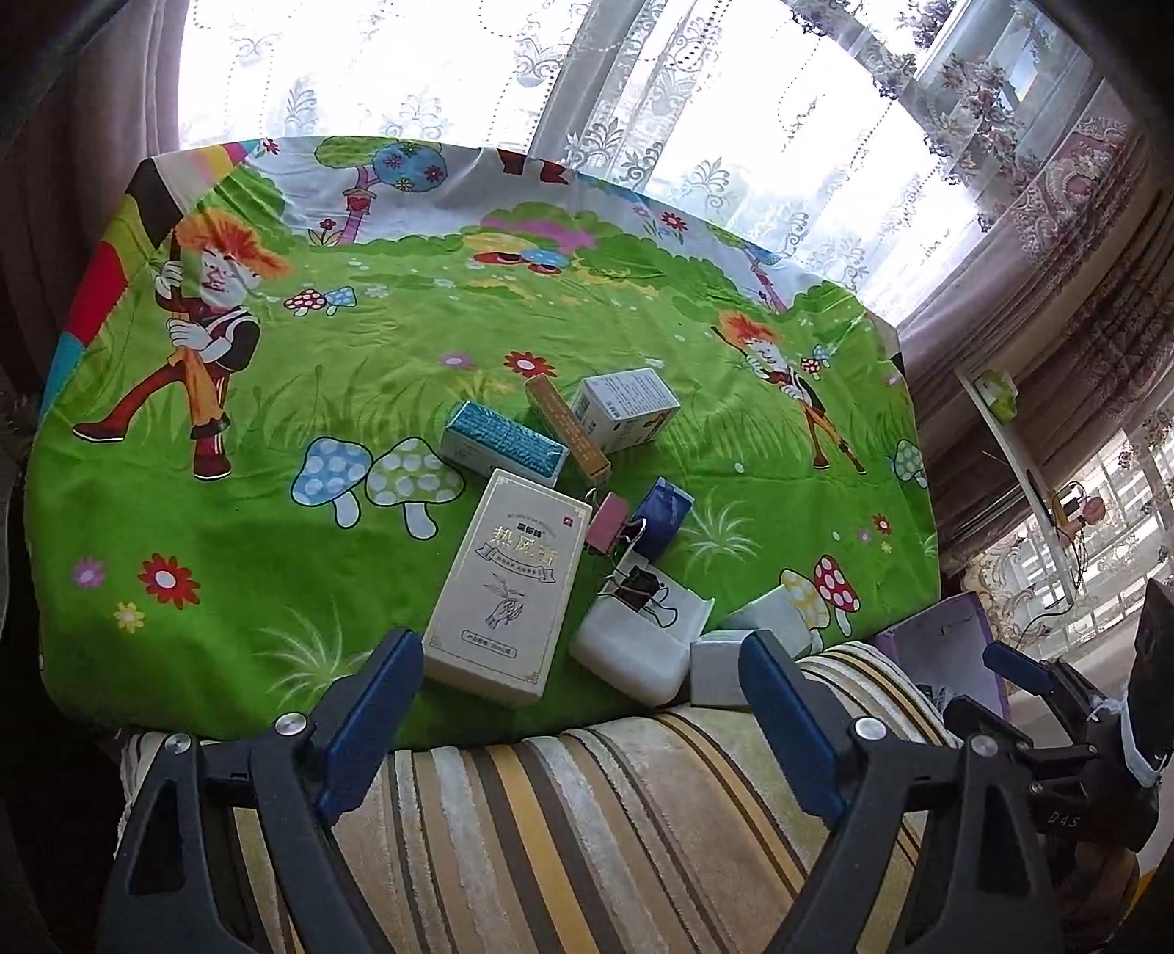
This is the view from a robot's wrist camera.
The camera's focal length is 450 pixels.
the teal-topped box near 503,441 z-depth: 25 centimetres
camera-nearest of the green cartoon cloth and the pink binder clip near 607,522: the pink binder clip
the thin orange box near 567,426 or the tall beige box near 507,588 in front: the tall beige box
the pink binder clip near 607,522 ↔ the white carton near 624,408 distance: 8 centimetres
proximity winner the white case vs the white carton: the white case
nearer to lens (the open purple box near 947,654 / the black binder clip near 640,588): the black binder clip
